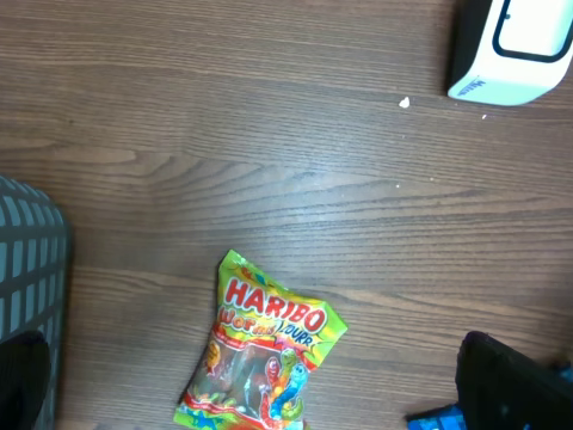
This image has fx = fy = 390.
how far is the packet at (278, 329) off the gripper centerline, left or right (cm)? Use a full sentence.
Centering the tool tip on the packet at (278, 329) calls for a sideways translation of 2.9cm to the right.
Camera distance of the packet at (278, 329) (cm)? Use a full sentence.
From the lens, the packet at (278, 329) is about 37.4cm away.
